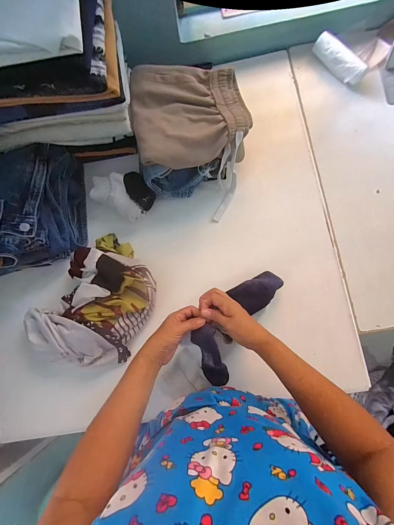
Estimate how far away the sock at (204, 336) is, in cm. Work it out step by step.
Endpoints: (270, 271), (208, 381)
Physical size ≈ 24.3 cm
Apparent size = √((270 - 208)² + (381 - 271)²) = 126 px
Focal length ≈ 250 px
Distance from the camera = focal length · physical size / apparent size = 250 · 24.3 / 126 = 48.2 cm
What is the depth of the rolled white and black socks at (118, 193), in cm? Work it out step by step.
Endpoints: (89, 196), (156, 196)
Physical size ≈ 14.9 cm
Apparent size = 156 - 89 = 67 px
Distance from the camera = focal length · physical size / apparent size = 250 · 14.9 / 67 = 55.6 cm
